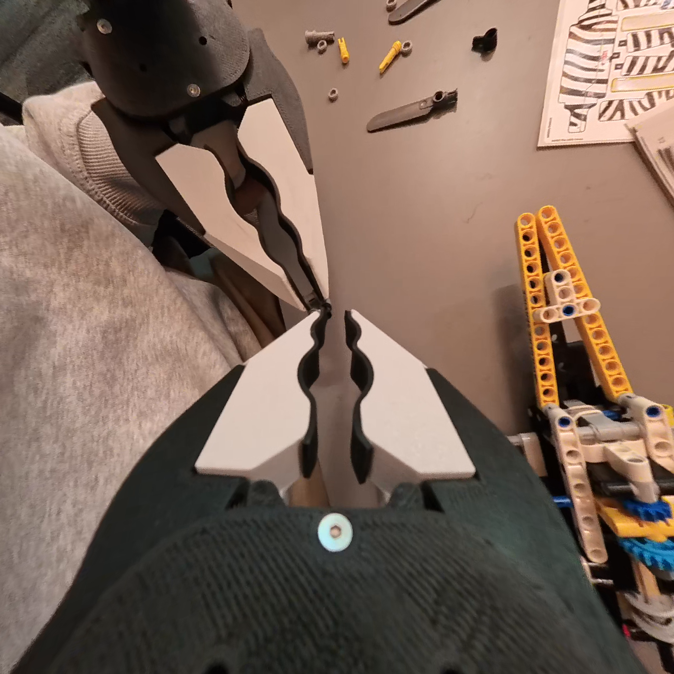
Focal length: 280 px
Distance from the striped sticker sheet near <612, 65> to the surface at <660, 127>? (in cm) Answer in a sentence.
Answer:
A string stretched from the surface at <660, 127> to the striped sticker sheet near <612, 65> would measure 4.8 cm.
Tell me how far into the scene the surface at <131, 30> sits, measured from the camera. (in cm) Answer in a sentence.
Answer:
The surface at <131, 30> is at a depth of 12.6 cm.
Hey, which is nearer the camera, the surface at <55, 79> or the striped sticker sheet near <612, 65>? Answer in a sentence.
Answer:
Looking at the surface at <55, 79> and the striped sticker sheet near <612, 65>, what sits nearer the lens is the striped sticker sheet near <612, 65>.
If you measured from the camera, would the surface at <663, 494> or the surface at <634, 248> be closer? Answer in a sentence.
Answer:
From the camera's viewpoint, the closer of the surface at <663, 494> and the surface at <634, 248> is the surface at <663, 494>.
